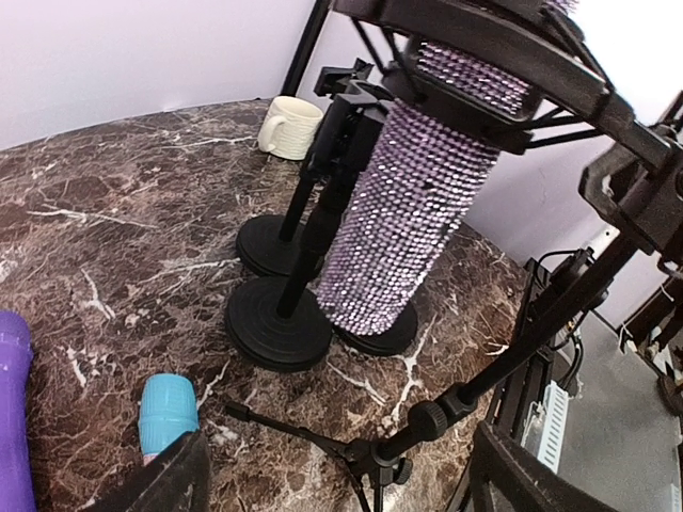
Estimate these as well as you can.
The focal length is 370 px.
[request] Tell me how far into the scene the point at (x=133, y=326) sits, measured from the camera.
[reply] 11.6 inches from the camera.
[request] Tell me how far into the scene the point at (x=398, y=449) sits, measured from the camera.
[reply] 8.3 inches from the camera.
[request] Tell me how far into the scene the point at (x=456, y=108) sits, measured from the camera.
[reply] 3.6 inches from the camera.
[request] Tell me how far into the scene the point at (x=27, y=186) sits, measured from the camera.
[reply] 13.6 inches from the camera.
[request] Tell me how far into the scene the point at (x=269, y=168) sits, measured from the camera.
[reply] 22.8 inches from the camera.
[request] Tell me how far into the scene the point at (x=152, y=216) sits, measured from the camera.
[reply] 15.8 inches from the camera.
